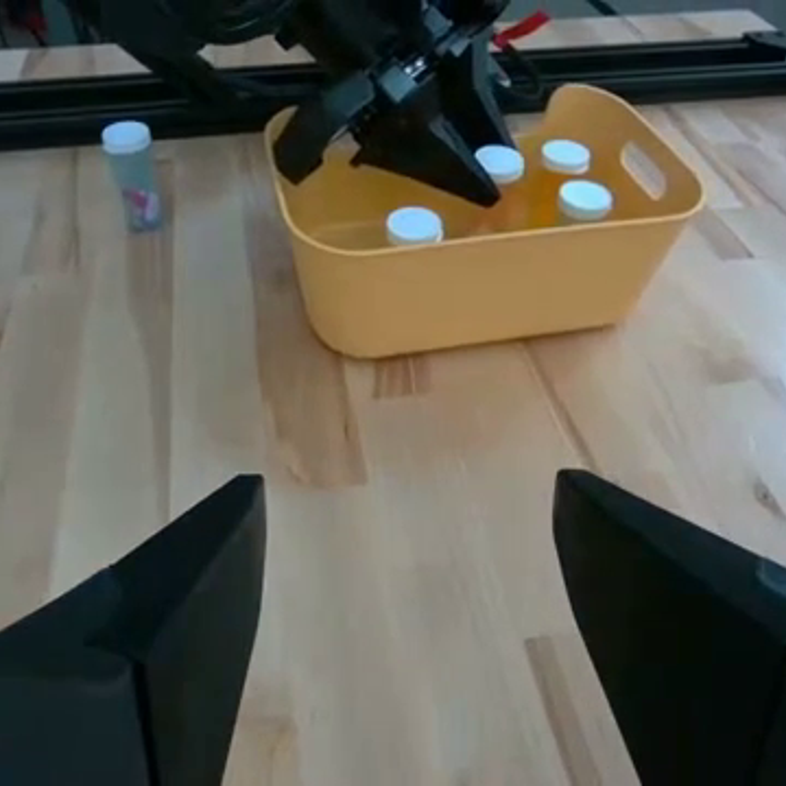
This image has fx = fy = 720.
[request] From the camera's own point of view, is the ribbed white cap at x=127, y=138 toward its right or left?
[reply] Left.
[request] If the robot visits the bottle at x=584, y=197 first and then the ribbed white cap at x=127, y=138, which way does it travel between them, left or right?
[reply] Left.
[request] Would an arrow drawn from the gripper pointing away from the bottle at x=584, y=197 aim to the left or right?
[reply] Left.
